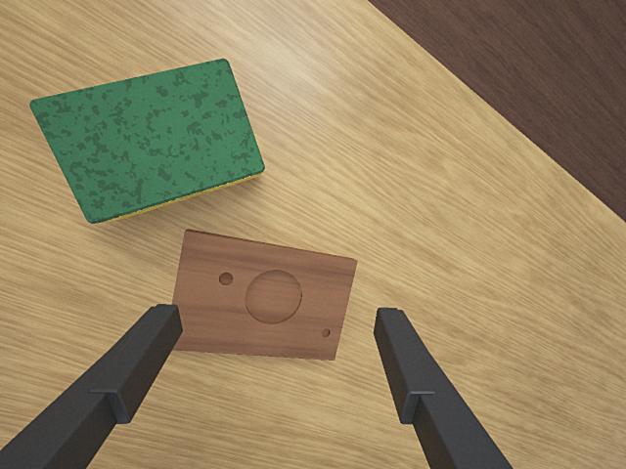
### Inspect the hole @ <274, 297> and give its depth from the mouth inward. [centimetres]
Approximately 0.3 centimetres.

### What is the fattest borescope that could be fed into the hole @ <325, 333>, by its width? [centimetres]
Approximately 0.7 centimetres.

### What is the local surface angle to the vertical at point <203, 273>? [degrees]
Approximately 90°.

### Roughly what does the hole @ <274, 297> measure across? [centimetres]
Approximately 3.9 centimetres.

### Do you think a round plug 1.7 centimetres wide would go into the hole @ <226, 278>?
No.

